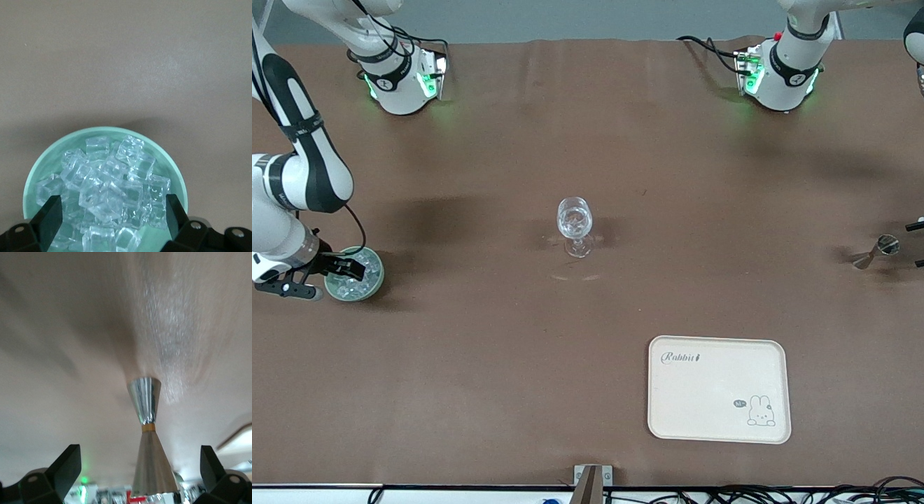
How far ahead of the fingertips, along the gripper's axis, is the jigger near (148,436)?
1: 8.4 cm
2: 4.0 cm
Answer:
2
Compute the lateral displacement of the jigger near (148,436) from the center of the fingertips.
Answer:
0.6 cm to the right
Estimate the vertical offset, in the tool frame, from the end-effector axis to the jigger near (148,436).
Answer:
0.2 cm up
